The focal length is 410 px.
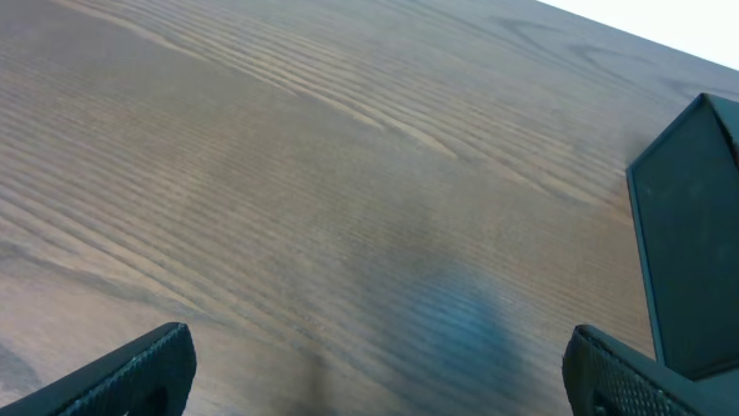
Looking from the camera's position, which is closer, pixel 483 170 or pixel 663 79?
pixel 483 170

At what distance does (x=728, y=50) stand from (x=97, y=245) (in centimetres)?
70.2

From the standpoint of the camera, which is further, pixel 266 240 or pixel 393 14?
pixel 393 14

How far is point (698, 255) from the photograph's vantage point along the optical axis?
0.229m

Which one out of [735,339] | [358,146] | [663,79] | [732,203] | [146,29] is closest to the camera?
[735,339]

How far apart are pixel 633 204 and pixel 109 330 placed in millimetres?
353

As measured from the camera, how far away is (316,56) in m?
0.359

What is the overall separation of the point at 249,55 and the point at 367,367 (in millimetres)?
271

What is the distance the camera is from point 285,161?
27.9 cm

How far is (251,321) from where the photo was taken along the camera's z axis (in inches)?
8.24

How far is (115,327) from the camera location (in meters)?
0.197

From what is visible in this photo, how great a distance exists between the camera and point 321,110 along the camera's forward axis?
12.48 inches

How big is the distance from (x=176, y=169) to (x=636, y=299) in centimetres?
30.7

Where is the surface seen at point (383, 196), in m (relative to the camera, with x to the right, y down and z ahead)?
(0.010, -0.008, 0.275)

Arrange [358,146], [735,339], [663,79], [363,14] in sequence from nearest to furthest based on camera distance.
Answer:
[735,339] → [358,146] → [363,14] → [663,79]

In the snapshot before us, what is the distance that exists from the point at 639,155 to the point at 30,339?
0.410 meters

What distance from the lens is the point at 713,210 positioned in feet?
0.752

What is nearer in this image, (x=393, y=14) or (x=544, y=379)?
(x=544, y=379)

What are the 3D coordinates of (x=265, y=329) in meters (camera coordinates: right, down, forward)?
(-0.053, 0.062, 0.208)

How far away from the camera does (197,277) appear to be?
0.717 ft

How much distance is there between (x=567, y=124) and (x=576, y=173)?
0.063 m

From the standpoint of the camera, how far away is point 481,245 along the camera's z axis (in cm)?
26.3

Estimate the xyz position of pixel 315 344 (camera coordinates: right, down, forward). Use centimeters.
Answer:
(-2.8, 6.9, 20.8)
